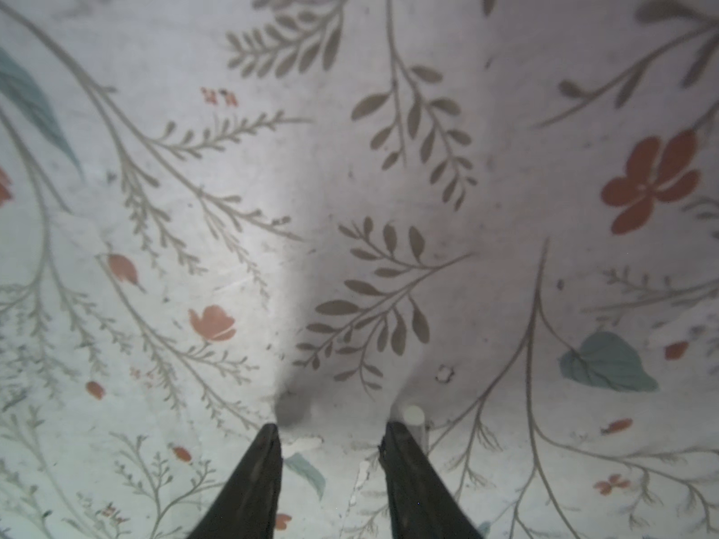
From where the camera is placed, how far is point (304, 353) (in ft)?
0.280

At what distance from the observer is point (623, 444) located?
108 mm

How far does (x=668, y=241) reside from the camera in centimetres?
7.4

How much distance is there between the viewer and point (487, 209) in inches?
2.68

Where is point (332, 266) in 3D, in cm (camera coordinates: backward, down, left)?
(-7.3, -0.1, 0.7)

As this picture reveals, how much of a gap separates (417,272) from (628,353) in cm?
6.5

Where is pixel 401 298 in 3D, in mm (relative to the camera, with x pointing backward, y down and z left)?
(-78, 7, -10)

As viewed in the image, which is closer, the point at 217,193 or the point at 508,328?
the point at 217,193

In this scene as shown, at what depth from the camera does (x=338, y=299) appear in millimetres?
77

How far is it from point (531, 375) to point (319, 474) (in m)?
0.080

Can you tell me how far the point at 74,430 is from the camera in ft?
0.320

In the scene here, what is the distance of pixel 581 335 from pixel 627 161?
4.3cm

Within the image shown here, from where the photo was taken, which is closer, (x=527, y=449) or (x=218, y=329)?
(x=218, y=329)

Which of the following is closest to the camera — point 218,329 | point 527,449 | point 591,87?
point 591,87

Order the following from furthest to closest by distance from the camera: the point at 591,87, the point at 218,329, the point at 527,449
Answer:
the point at 527,449, the point at 218,329, the point at 591,87

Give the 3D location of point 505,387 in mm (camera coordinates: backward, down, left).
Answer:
(-94, 33, -43)

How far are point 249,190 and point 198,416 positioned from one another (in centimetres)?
7.5

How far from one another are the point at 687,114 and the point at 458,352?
0.065 m

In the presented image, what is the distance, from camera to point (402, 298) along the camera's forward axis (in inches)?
3.07

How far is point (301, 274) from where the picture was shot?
0.241 feet

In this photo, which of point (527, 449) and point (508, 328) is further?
point (527, 449)

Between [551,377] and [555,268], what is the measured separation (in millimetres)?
35

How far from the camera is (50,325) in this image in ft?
0.253
